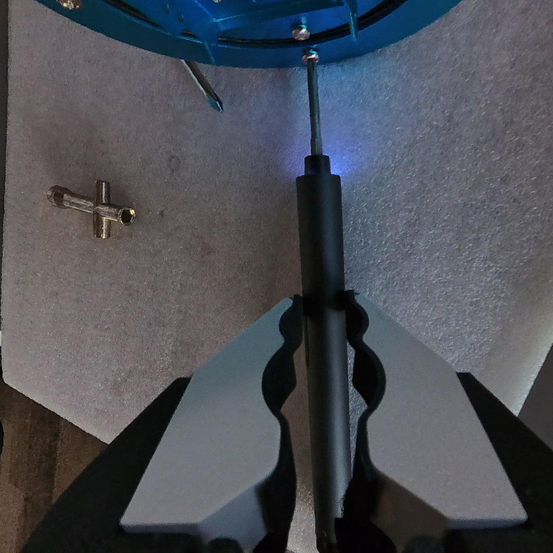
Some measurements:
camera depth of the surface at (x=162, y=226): 19.6 cm
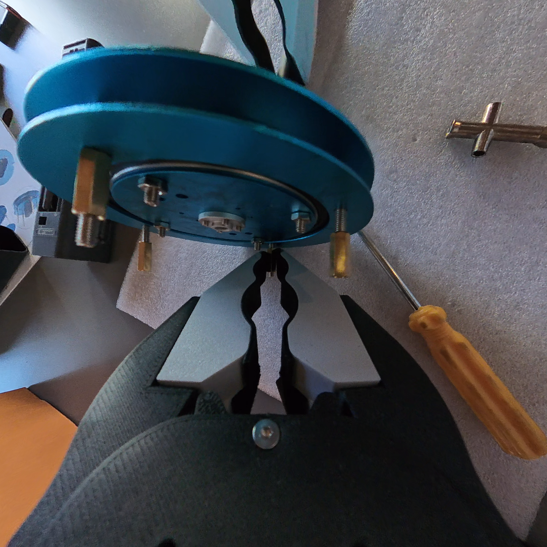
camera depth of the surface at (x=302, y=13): 11.4 cm
